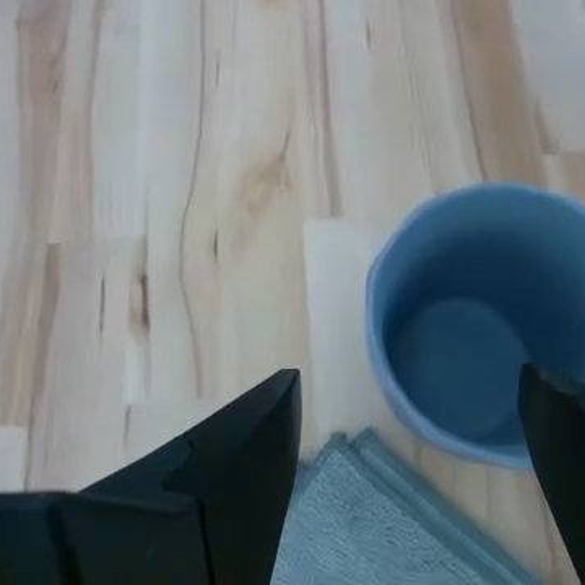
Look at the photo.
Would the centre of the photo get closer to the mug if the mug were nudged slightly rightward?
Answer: no
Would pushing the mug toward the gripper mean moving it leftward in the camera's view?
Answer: yes
